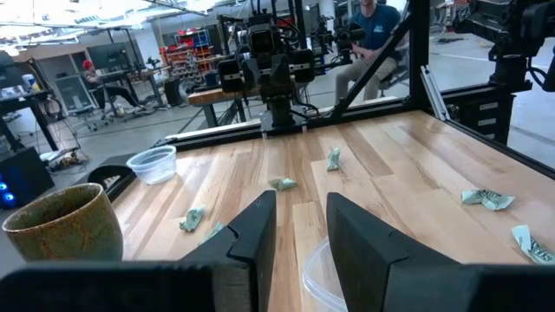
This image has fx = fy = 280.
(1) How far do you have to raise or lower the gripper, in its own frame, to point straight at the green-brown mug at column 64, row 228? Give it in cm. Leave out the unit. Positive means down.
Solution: 11.4
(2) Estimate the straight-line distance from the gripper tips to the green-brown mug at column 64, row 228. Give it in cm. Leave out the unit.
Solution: 30.4
